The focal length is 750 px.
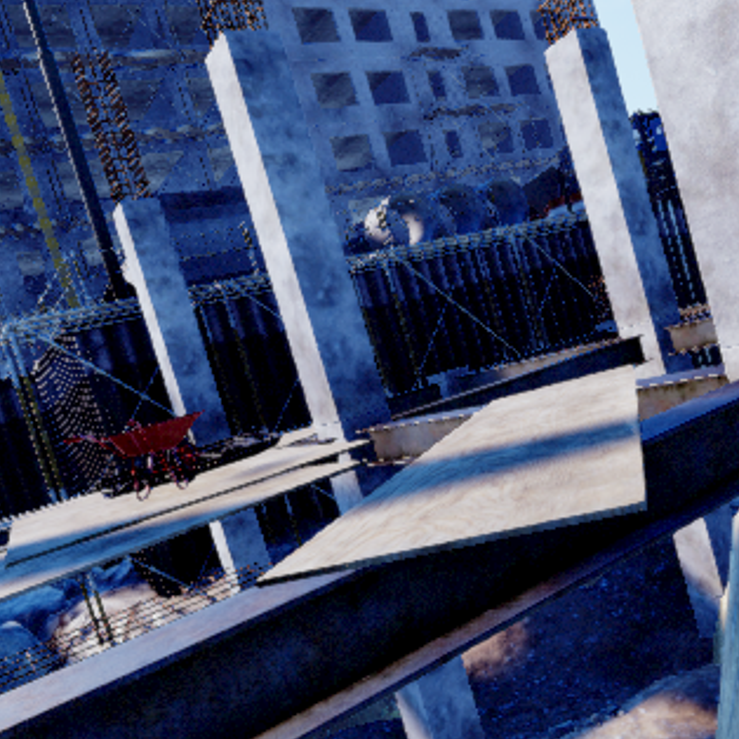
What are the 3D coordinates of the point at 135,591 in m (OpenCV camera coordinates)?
(-5.07, 4.90, 16.34)

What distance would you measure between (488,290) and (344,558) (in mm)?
19139

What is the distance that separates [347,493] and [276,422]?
388 inches

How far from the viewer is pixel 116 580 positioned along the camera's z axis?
17.2 metres

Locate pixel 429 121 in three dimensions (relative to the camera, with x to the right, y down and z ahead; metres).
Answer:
(4.16, -16.41, 51.55)

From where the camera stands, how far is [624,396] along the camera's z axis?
409cm

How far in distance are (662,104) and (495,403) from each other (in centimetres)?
272

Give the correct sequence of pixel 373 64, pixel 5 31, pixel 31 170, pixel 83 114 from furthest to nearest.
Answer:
pixel 373 64 > pixel 83 114 > pixel 5 31 > pixel 31 170

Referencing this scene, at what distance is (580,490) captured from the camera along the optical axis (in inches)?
87.4

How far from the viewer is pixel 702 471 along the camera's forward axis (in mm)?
3171

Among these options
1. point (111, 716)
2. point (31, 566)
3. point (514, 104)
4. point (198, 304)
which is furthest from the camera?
point (514, 104)

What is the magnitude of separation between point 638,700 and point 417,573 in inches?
332

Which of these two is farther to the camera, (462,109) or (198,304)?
(462,109)

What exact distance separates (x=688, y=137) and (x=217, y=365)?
14022 mm

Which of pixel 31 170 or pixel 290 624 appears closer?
pixel 290 624

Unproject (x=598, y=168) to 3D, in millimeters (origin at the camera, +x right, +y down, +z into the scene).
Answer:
(3159, -2711, 10377)

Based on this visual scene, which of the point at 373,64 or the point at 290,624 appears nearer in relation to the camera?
the point at 290,624

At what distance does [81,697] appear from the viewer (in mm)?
1758

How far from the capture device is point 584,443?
299 cm

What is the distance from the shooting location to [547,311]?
871 inches

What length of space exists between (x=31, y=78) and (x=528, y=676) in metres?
39.2

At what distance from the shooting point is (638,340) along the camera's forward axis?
34.1ft

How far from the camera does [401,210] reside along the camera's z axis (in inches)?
865
